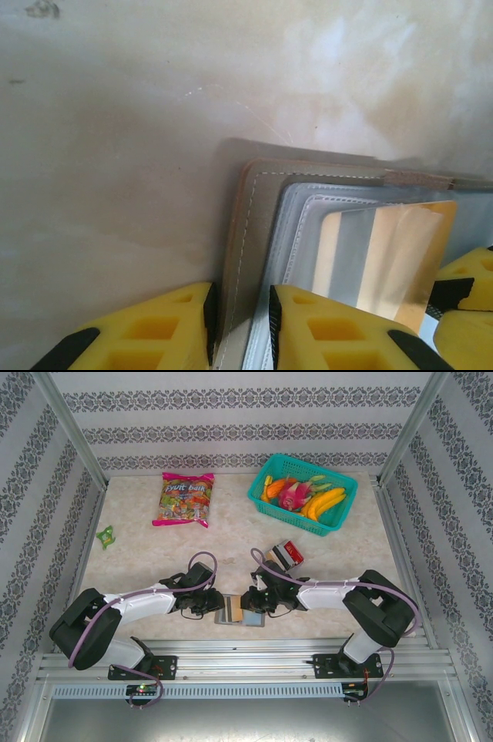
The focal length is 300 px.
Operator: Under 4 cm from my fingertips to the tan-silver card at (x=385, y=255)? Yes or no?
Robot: no
